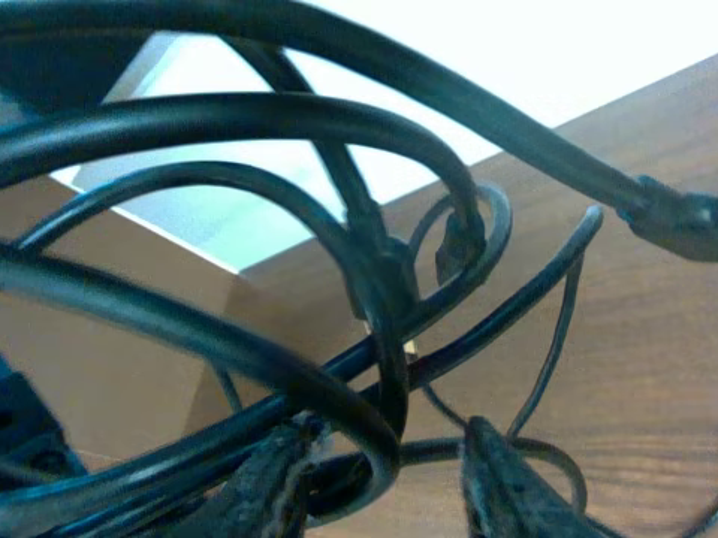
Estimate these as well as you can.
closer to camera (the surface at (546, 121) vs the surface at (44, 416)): The surface at (44, 416)
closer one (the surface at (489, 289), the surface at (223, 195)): The surface at (489, 289)
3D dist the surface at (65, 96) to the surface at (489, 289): 82.2cm
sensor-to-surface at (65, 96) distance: 89.0cm
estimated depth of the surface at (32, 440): 15.4cm
